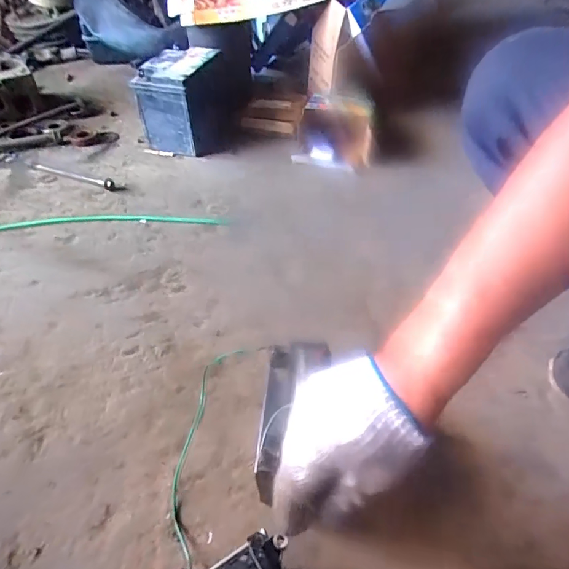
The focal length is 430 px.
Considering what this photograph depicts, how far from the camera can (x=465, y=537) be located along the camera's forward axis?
0.422 meters

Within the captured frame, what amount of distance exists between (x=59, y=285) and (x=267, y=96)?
2.119ft

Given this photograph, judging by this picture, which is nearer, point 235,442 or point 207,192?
point 235,442

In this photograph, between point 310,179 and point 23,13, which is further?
point 23,13

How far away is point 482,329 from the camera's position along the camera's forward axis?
28.1 centimetres

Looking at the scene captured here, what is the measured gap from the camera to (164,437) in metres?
0.497

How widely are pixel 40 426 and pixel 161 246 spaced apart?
32.7cm

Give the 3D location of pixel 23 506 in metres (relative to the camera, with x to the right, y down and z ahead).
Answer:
(-0.266, 0.227, 0.437)

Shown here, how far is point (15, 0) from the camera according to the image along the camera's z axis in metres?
1.326

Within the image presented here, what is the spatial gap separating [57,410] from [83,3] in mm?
1182

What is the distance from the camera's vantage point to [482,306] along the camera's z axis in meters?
0.281

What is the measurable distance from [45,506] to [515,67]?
2.075 feet

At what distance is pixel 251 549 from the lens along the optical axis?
1.195 ft

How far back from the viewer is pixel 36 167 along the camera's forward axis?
2.917ft

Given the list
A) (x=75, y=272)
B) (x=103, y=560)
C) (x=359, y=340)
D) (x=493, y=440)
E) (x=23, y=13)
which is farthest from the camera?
(x=23, y=13)

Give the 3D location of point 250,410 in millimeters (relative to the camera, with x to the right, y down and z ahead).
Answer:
(-41, 152, 517)

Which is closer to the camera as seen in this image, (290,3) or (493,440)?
(493,440)

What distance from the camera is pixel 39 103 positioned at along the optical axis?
1.017m

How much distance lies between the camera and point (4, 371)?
1.831 feet

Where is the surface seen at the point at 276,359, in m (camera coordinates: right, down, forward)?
(-0.009, 0.080, 0.455)

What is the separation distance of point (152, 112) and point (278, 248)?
1.414ft

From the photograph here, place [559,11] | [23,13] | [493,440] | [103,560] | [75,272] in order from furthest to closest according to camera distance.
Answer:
[559,11], [23,13], [75,272], [493,440], [103,560]

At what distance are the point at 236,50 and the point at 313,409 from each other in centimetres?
98.6
